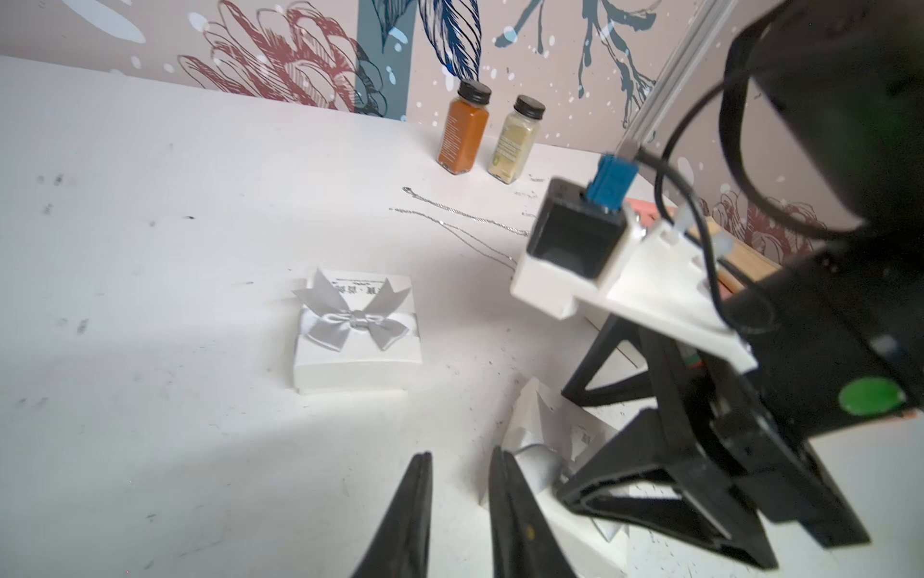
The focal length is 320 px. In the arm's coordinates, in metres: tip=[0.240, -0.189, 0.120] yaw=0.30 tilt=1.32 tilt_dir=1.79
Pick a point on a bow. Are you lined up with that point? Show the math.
Bow: pixel (357, 318)
Where the gripper would land if it went straight down: (393, 553)
Offset right in the picture ≈ -0.047 m
Offset up in the picture ≈ 0.102 m
Picture right, in the arm's axes = (cos(yaw), sin(yaw)) = (cos(0.30), sin(0.30)) = (0.955, 0.296)
Picture up, in the arm's axes = (-sin(yaw), cos(yaw)) = (-0.296, 0.955)
Move = offset right · picture right + offset up · picture up = -0.047 · (0.955, 0.296) + 0.102 · (-0.296, 0.955) = (-0.075, 0.083) m
Target = tip + move = (0.240, -0.189) + (-0.075, 0.083) = (0.165, -0.106) m
Distance to move = √((-0.075)² + 0.083²) = 0.112 m
Lined up (within 0.02 m)? 0.112 ≥ 0.02, so no
